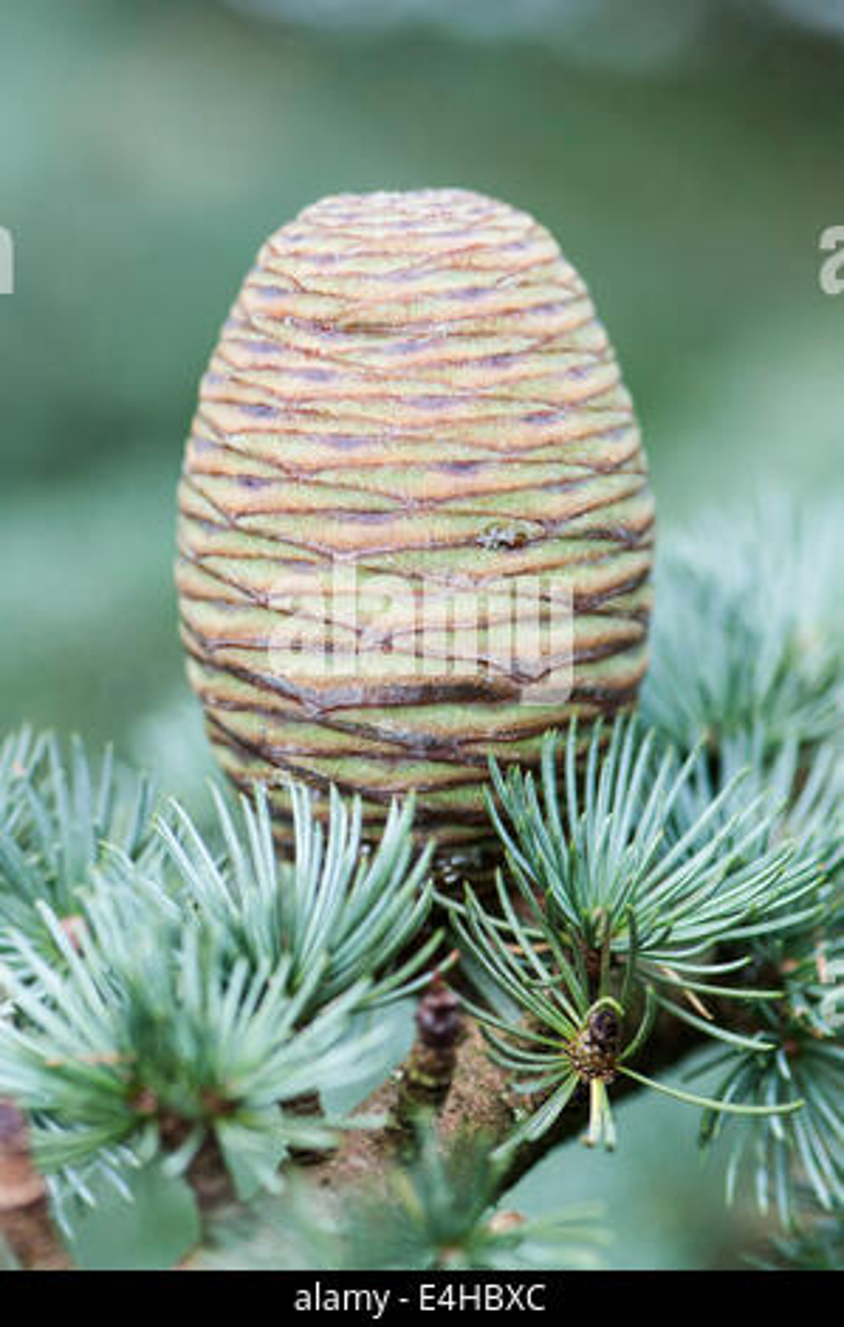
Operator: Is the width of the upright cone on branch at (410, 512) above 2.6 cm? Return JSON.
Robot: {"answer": true}
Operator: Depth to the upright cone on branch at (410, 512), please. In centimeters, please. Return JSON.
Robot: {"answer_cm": 23.3}
